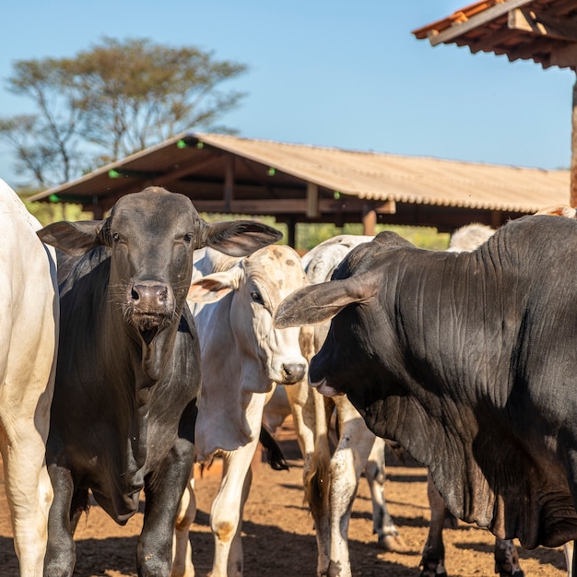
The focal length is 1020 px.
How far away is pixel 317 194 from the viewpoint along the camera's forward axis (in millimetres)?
13945

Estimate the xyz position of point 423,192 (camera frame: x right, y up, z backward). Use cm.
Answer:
(189, 135, -1433)

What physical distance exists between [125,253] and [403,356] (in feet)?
3.89

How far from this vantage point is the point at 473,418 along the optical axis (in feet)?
12.2

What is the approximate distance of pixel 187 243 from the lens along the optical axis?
4.20 metres

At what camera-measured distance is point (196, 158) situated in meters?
15.8

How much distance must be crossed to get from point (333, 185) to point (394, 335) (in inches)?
363

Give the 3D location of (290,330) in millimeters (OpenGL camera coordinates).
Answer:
(12, -221, -5387)

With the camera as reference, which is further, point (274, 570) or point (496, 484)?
point (274, 570)

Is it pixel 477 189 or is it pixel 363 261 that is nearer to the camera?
pixel 363 261

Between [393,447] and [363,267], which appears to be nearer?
[363,267]

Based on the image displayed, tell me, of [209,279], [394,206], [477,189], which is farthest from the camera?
[477,189]

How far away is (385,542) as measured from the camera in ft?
24.0

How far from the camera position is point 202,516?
8.43 meters

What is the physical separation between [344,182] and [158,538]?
30.6 feet

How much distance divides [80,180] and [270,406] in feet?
28.8

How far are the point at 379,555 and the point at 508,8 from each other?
416 cm

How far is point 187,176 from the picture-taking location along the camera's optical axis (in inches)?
669

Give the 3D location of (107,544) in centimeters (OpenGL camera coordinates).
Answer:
(-128, -181, -724)

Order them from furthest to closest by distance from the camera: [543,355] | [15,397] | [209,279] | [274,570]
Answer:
1. [274,570]
2. [209,279]
3. [15,397]
4. [543,355]

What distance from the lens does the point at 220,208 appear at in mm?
16375

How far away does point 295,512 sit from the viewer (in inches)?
337

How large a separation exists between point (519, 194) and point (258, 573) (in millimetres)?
11526
